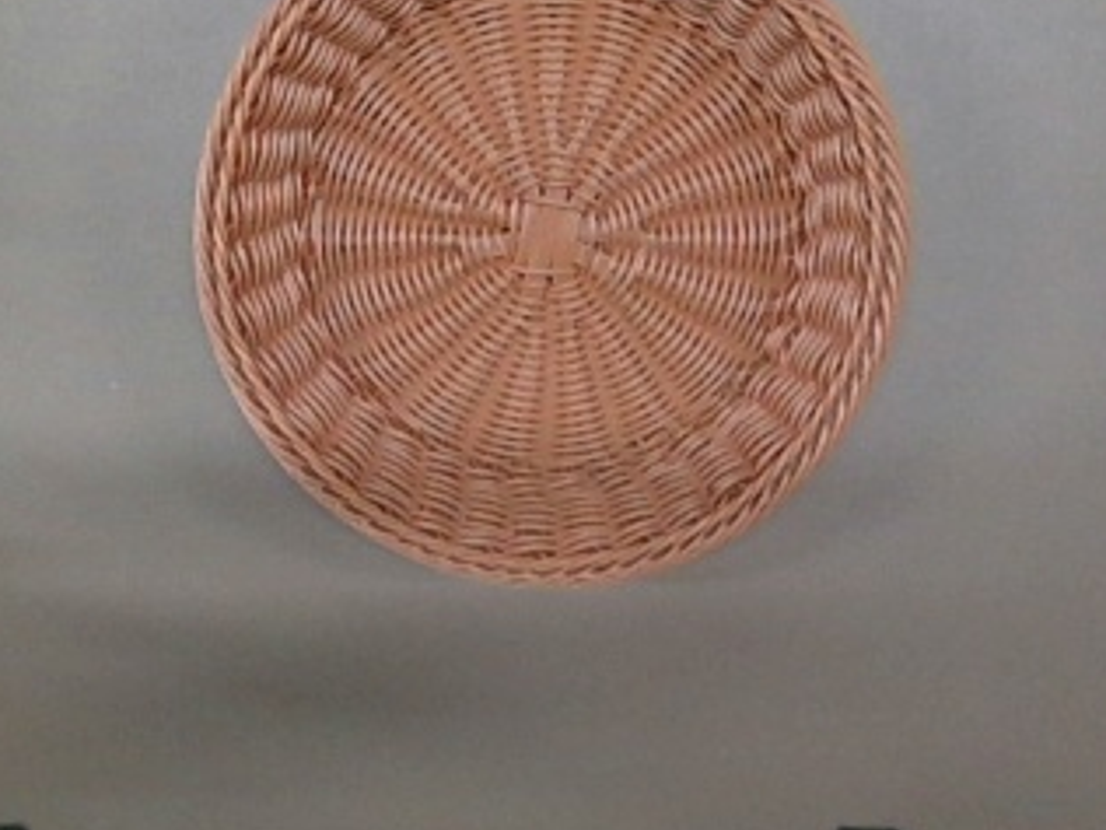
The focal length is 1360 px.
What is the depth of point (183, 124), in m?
0.60
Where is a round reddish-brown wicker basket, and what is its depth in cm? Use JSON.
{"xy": [554, 211], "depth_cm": 60.1}
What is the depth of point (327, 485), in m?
0.58
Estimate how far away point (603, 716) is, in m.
0.66
